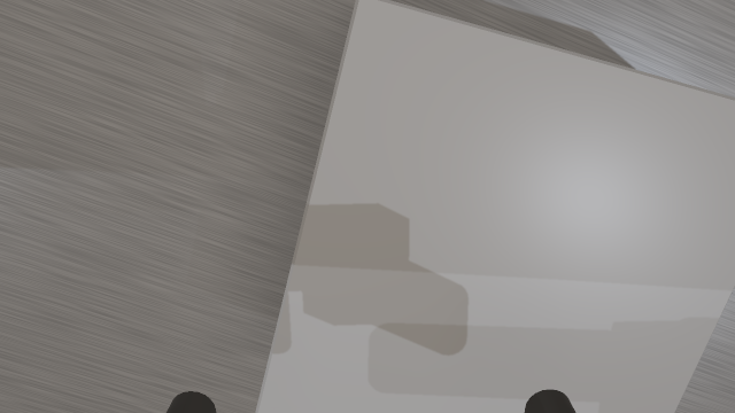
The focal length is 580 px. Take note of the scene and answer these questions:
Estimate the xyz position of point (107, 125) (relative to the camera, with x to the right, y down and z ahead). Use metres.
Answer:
(-0.100, -0.031, 0.222)

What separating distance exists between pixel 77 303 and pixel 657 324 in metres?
0.22

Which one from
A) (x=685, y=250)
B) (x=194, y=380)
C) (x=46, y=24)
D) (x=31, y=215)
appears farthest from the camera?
(x=194, y=380)

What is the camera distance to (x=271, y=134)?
0.23m

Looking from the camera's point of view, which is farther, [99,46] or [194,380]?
[194,380]

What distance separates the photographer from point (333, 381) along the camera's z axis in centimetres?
16.9

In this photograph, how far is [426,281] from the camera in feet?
0.53

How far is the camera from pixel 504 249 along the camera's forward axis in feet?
0.52

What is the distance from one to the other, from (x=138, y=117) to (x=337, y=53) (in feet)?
0.26

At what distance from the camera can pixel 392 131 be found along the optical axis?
14.8cm

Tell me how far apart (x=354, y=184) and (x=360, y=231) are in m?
0.01

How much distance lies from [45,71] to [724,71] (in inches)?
10.13

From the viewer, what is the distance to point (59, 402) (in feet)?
0.84

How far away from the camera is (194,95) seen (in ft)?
0.72

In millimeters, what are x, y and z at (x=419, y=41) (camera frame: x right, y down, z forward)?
(13, -40, 142)

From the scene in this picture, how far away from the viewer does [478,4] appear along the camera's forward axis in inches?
8.41
